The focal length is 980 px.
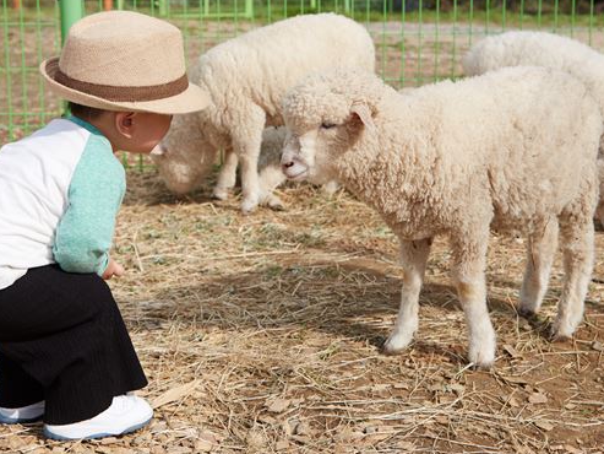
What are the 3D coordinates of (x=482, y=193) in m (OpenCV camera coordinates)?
(0.71, -0.13, 3.91)

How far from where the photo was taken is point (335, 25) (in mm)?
7287

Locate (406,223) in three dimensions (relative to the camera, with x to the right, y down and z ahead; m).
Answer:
(0.42, -0.01, 3.96)

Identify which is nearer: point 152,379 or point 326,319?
point 152,379

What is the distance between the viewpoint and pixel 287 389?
385cm

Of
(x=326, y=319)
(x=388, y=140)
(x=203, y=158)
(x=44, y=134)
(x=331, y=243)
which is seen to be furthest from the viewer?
(x=203, y=158)

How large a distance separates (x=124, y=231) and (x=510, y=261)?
2.47m

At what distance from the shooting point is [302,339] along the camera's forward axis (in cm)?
441

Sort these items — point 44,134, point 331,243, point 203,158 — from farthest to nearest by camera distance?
point 203,158
point 331,243
point 44,134

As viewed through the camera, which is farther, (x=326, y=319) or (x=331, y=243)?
(x=331, y=243)

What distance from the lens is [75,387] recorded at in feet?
10.8

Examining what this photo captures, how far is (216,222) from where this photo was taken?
21.9ft

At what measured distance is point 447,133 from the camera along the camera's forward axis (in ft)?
12.6

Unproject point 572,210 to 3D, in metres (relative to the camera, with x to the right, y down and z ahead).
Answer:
(1.18, -0.07, 4.34)

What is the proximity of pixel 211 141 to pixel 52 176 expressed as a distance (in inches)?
161

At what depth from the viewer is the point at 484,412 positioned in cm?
371

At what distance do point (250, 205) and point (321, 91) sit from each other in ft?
11.0

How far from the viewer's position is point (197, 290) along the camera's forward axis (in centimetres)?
516

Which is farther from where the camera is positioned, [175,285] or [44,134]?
[175,285]

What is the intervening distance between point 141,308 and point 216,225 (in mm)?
1836

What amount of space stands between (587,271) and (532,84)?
932 mm

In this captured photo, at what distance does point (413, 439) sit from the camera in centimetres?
350

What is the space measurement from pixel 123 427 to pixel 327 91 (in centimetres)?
143
